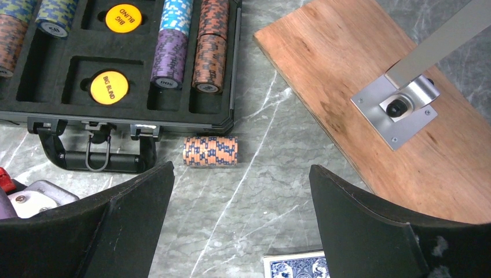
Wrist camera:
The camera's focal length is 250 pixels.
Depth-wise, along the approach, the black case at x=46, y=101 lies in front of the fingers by 16.1 cm.
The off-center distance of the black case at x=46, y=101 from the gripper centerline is 25.9 cm left.
